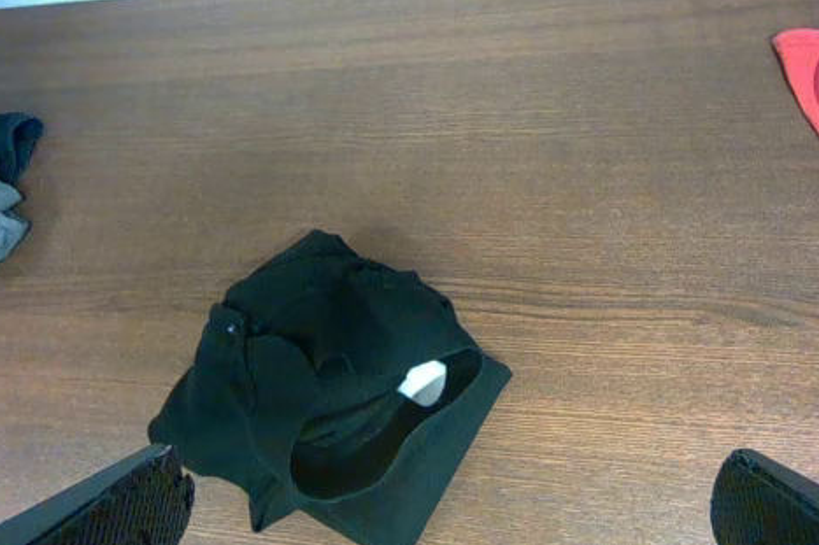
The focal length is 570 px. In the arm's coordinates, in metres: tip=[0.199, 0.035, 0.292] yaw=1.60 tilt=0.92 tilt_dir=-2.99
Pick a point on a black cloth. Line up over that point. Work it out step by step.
Black cloth: pixel (288, 419)
Going straight down, the gripper lands at: (524, 542)
Offset right in the image ≈ -0.137 m
Offset up in the image ≈ 0.064 m
Image right, in the arm's axes = (cos(yaw), sin(yaw)) = (cos(1.60), sin(1.60)) = (-0.029, 1.000)
Image up, in the arm's axes = (-sin(yaw), cos(yaw)) = (-1.000, -0.029)
Move = offset right · image right + offset up · image up = -0.137 · (-0.029, 1.000) + 0.064 · (-1.000, -0.029) = (-0.060, -0.139) m
Goal = tip + move = (0.199, 0.035) + (-0.060, -0.139) = (0.139, -0.104) m
Distance to move = √((-0.060)² + (-0.139)²) = 0.151 m
Lined up already (within 0.02 m)? 0.151 ≥ 0.02, so no
